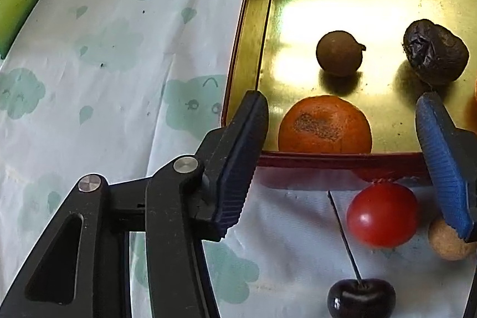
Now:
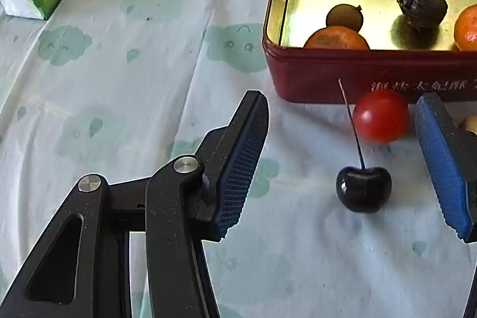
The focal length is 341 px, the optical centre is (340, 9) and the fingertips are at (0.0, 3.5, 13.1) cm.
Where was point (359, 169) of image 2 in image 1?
[355, 282]
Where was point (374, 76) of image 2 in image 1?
[375, 173]
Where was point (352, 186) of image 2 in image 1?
[348, 306]
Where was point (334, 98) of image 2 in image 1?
[323, 185]
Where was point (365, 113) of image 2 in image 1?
[364, 215]
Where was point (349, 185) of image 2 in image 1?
[344, 304]
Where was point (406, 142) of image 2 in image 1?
[413, 240]
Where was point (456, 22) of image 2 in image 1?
out of view
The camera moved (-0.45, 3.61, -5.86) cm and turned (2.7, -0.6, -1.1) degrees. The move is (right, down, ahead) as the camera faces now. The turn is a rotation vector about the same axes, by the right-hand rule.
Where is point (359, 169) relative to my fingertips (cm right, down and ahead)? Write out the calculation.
In image 1: (355, 282)
Lens distortion: too large to triangulate
Depth by eye ≈ 15.4 cm
Right of the camera ≈ 0.9 cm
Down from the camera ≈ 7.8 cm
Offset = (right, down, depth) − fingertips = (0.9, 7.8, 15.4) − (0.0, 3.5, 13.1) = (0.9, 4.3, 2.3) cm
Between the fingers? no
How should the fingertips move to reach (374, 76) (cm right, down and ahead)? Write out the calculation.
In image 1: (375, 173)
Lens distortion: too large to triangulate
Depth by eye ≈ 18.0 cm
Right of the camera = (x − centre x) × depth / focal length = (374 − 340) × 18.0 / 341 = 1.8 cm
Down from the camera = (y − centre y) × depth / focal length = (76 − 9) × 18.0 / 341 = 3.5 cm
Offset = (right, down, depth) − fingertips = (1.8, 3.5, 18.0) − (0.0, 3.5, 13.1) = (1.8, 0.0, 4.9) cm
Between the fingers? no
